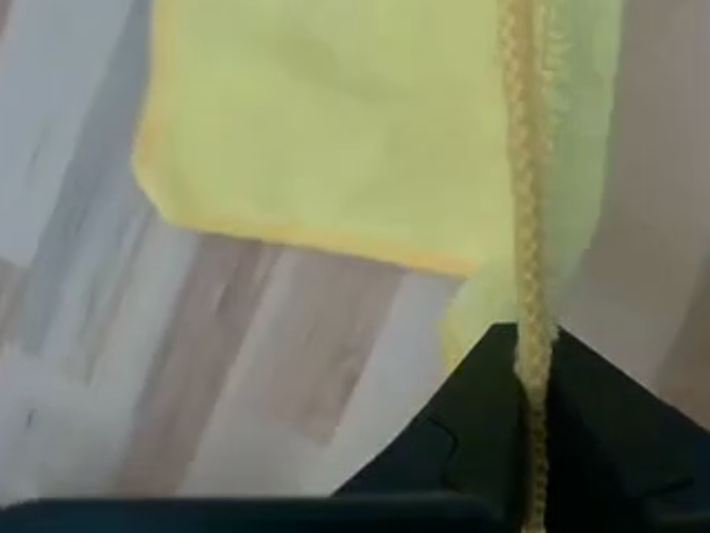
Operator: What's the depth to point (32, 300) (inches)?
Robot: Approximately 11.5 in
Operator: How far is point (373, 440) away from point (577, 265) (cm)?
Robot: Approximately 9.6 cm
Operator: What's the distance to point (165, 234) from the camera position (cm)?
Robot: Approximately 27.2 cm
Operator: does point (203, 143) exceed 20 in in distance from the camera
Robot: No
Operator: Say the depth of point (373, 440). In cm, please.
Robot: Approximately 26.1 cm
